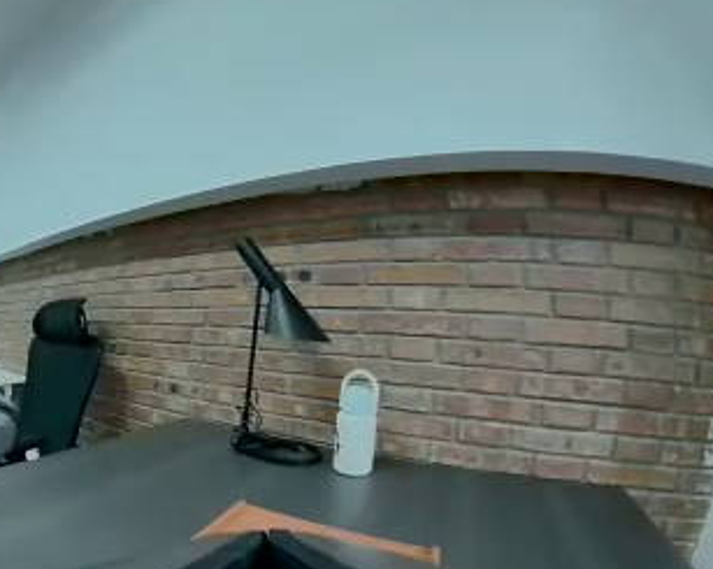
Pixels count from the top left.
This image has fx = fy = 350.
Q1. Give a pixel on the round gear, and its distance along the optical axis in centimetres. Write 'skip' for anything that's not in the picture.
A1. skip

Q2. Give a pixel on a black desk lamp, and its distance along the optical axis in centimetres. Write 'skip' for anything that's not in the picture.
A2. column 284, row 312, 76.5 cm

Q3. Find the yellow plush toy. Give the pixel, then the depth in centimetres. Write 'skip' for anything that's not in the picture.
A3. skip

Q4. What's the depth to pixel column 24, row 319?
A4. about 137.1 cm

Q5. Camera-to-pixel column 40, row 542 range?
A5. about 25.7 cm

